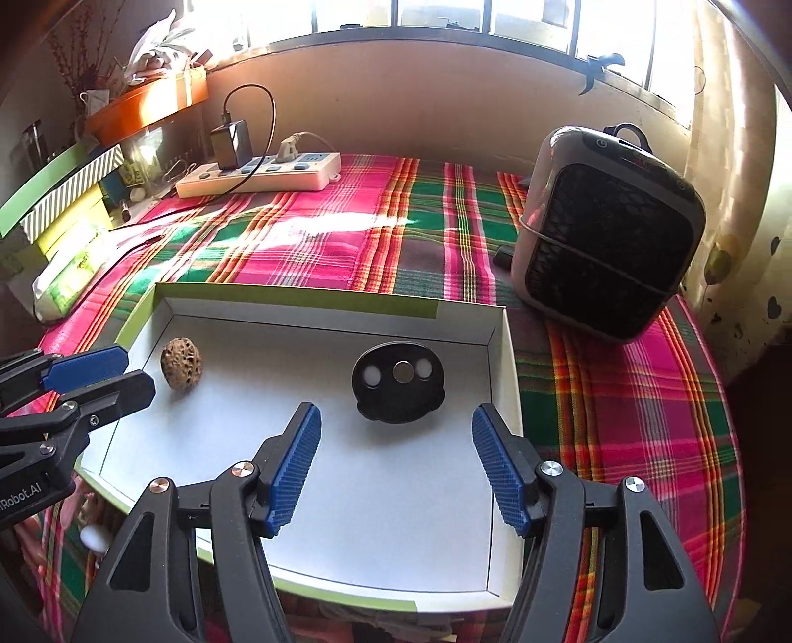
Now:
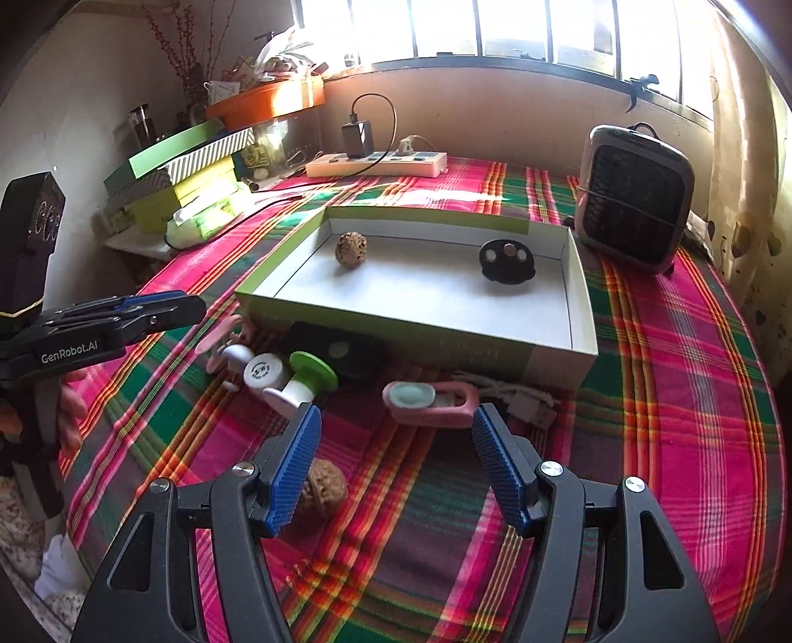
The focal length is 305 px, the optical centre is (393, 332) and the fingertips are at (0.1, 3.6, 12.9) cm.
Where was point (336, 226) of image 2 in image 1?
[175, 306]
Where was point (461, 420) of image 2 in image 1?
out of view
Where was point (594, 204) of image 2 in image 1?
[546, 254]
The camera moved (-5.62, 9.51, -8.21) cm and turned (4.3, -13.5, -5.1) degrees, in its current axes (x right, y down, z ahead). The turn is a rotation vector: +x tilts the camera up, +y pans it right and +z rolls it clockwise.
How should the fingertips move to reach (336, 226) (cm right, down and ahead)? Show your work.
Match in image 1: (175, 306)
Lens distortion: large, but it mostly cancels out here
Corrected for the turn = (175, 306) rotated by (-4.3, 13.5, 5.1) degrees = (272, 317)
Shift in y = 317 - 226 = 91 px
Pixels from centre = 317 - 332 = -15 px
Depth = (focal length * move down - pixels from centre * move ahead) / shift = (305 * 9.51 - (-15) * (-8.21)) / 91 = (2900.55 - 123.15) / 91 = 2777.4 / 91 = 30.5 cm
Right of the camera: about -6.0 cm
Down from the camera: about -11.1 cm
Offset = (right, down, depth) - fingertips = (-6.0, -11.1, 30.5) - (0.1, 3.6, 12.9) = (-6.1, -14.7, 17.6) cm
Would closing now pinch that exact spot? no
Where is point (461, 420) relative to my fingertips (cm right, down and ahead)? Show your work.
Match in image 1: out of view, so can't triangulate
Depth by eye: about 14.5 cm
Right of the camera: about 3.4 cm
Down from the camera: about 4.4 cm
Offset = (right, down, depth) - fingertips = (3.4, 4.4, 14.5) - (0.1, 3.6, 12.9) = (3.3, 0.8, 1.6) cm
Would closing now pinch that exact spot? maybe
